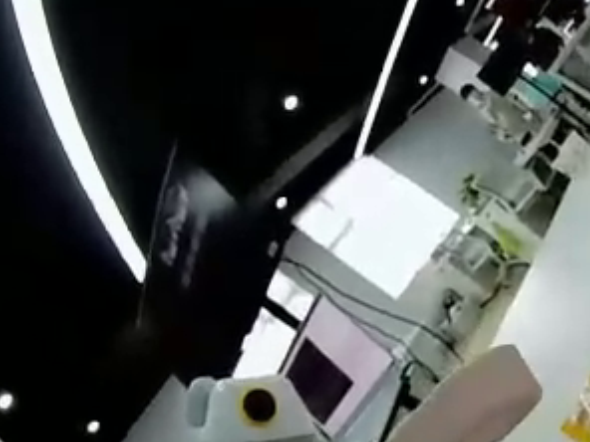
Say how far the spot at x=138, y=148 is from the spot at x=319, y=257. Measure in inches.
119.1 in
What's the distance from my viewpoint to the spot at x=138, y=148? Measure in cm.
300.0 cm
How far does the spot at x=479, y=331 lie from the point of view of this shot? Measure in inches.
156.1 in
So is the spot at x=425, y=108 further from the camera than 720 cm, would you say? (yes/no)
no
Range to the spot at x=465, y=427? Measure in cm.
7.9 cm
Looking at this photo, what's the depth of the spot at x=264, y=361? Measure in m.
4.545 m
